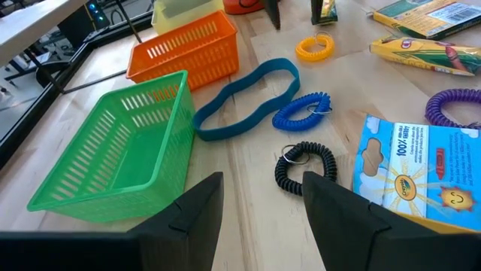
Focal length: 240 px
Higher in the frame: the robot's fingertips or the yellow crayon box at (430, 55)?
The yellow crayon box at (430, 55).
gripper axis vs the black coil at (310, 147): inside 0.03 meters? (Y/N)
N.
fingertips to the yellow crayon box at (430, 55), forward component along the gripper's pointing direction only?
Approximately 13.9 centimeters.
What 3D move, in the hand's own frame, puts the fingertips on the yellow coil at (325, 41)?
Right: 9.7 centimeters, up: 6.6 centimeters, forward: 24.6 centimeters.
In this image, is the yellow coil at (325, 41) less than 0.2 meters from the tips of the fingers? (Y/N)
N.
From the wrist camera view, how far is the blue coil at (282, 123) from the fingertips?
Approximately 13.3 centimeters.
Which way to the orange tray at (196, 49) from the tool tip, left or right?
Left.
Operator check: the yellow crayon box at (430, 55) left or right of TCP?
Right.
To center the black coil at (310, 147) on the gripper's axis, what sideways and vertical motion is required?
Right: 4.6 centimeters, down: 2.3 centimeters.
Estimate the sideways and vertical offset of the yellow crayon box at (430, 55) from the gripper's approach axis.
Right: 16.3 centimeters, up: 5.1 centimeters.
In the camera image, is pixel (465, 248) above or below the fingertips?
Below.
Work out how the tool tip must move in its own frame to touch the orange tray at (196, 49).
Left: 6.7 centimeters, up: 5.5 centimeters, forward: 21.9 centimeters.
